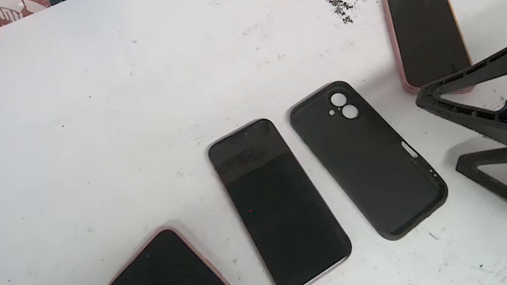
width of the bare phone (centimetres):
7.1
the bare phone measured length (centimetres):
14.4
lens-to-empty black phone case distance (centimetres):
35.1
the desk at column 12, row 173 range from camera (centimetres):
37.6
